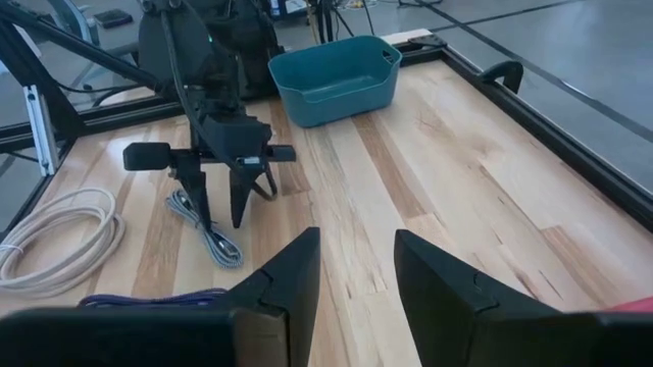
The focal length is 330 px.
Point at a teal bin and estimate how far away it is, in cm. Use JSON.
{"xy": [334, 76], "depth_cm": 62.2}
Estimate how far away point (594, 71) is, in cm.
232.8
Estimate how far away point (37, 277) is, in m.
0.345
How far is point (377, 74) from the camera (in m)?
0.606
